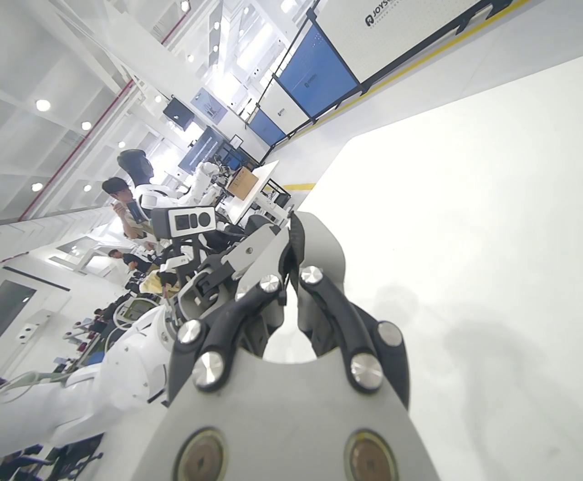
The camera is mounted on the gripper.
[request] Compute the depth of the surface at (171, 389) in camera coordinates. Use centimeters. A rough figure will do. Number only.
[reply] 6
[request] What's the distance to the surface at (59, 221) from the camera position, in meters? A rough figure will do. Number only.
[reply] 3.92
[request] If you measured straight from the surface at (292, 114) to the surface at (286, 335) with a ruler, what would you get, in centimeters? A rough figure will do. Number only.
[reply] 404
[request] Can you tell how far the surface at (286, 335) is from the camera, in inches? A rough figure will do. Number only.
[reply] 14
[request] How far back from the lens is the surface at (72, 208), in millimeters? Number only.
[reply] 4151
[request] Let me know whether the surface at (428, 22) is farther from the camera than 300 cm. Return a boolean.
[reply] False
